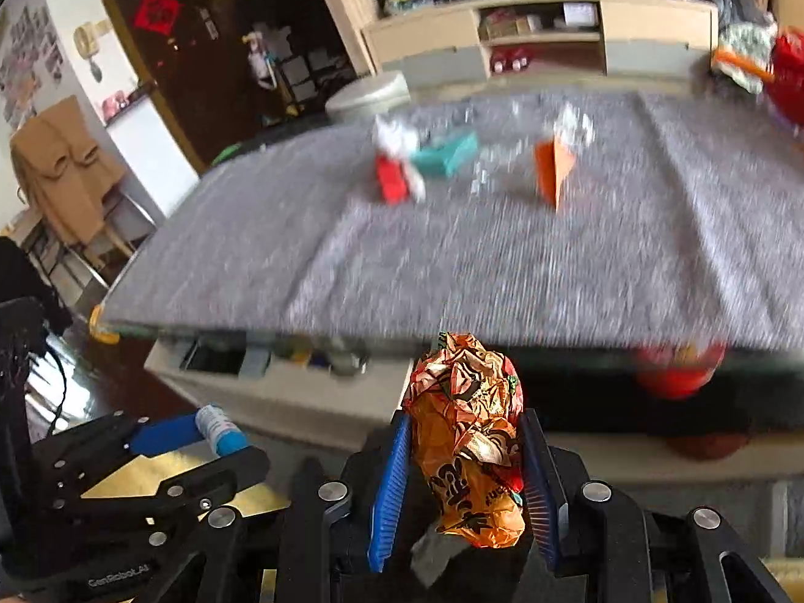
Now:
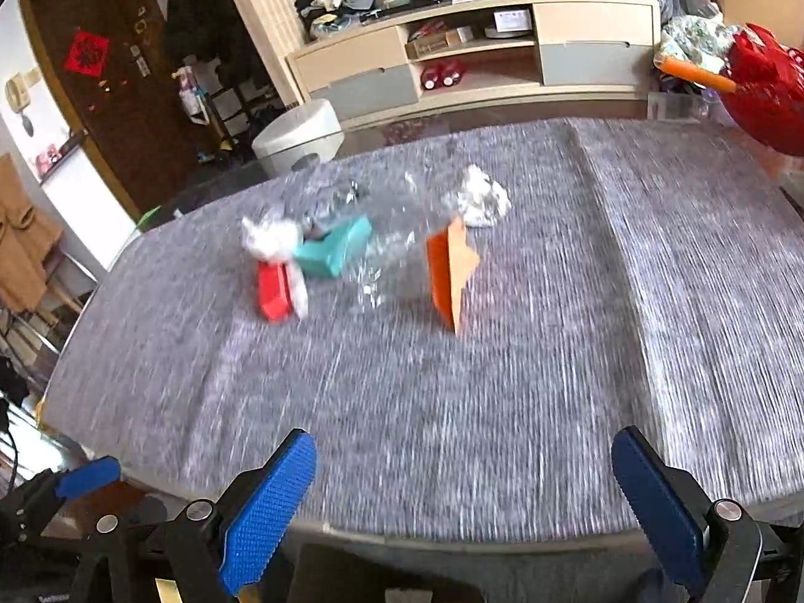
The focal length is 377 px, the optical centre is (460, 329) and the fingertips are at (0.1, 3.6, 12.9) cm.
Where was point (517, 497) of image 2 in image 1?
[612, 311]
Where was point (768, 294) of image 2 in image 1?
[794, 221]
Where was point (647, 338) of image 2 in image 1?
[702, 226]
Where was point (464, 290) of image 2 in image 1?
[562, 184]
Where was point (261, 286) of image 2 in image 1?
[382, 177]
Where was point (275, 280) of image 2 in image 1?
[394, 174]
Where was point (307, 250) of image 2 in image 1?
[425, 153]
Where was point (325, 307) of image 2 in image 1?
[440, 195]
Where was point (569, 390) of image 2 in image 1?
[646, 251]
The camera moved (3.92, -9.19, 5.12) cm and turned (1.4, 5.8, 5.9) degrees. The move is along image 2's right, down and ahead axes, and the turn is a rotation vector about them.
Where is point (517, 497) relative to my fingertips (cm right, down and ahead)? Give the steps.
Match in image 1: (612, 311)
Lens distortion: too large to triangulate
Depth ≈ 16.6 cm
Right of the camera ≈ 2.7 cm
Down from the camera ≈ 8.0 cm
From the fingertips = (right, down, depth) - fingertips = (2.7, 8.0, 16.6) - (0.1, 3.6, 12.9) = (2.6, 4.4, 3.7) cm
If I closed now, would that point be between the fingertips? no
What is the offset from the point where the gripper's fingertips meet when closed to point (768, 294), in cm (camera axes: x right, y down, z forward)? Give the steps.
Match in image 1: (794, 221)
Lens distortion: too large to triangulate
Depth ≈ 19.5 cm
Right of the camera ≈ 21.3 cm
Down from the camera ≈ -2.4 cm
From the fingertips = (right, down, depth) - fingertips = (21.3, -2.4, 19.5) - (0.1, 3.6, 12.9) = (21.2, -6.0, 6.6) cm
If I closed now, would that point be between the fingertips? no
